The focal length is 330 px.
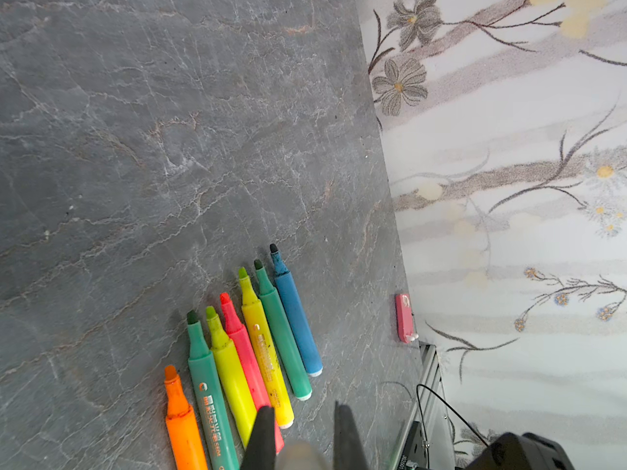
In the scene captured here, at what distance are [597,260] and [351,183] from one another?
1.488 feet

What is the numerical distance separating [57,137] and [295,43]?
0.938ft

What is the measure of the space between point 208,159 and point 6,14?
118 millimetres

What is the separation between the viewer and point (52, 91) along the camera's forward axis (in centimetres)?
15.3

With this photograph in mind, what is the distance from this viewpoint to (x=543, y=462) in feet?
0.400

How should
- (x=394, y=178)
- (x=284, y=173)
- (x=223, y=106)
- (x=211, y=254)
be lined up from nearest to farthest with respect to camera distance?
(x=211, y=254) → (x=223, y=106) → (x=284, y=173) → (x=394, y=178)

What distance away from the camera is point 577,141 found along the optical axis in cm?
54.1

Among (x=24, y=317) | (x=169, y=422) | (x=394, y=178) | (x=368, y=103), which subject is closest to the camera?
(x=24, y=317)

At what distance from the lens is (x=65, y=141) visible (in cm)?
15.6

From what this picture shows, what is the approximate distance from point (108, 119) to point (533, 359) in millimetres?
763

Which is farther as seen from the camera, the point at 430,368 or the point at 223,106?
the point at 430,368

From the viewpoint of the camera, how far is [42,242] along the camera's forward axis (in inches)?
5.62

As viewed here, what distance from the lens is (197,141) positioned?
0.227 metres

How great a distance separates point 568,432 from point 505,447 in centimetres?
71.1

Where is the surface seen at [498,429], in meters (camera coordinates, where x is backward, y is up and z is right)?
(-0.701, -0.385, 0.390)

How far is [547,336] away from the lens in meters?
0.621

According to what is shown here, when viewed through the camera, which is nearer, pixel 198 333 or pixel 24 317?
pixel 24 317

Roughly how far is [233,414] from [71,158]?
17.5 centimetres

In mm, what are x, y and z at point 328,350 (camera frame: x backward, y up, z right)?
(-343, -113, 16)

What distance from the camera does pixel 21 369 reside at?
0.432 ft

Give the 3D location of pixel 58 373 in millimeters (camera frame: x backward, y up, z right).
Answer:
(-142, -58, -113)

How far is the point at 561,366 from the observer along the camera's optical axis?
0.621m

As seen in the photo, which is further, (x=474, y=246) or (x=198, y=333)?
(x=474, y=246)
